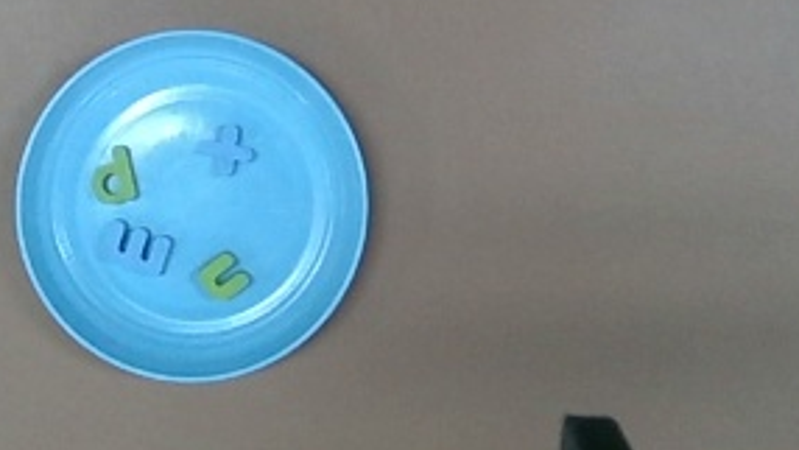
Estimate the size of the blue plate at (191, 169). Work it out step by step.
Real size ~ 19.9 cm
Edge pixels: (192, 32), (192, 381)
Apparent size = 381 - 32 = 349 px
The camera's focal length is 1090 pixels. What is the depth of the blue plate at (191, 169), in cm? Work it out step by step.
Distance from the camera = focal length * real size / apparent size = 1090 * 19.9 / 349 = 62.2 cm
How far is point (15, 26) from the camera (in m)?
0.64
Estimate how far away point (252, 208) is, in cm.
63.6
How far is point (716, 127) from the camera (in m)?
0.66
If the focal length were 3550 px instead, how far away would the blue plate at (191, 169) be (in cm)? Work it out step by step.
Distance from the camera = focal length * real size / apparent size = 3550 * 19.9 / 349 = 202.4 cm
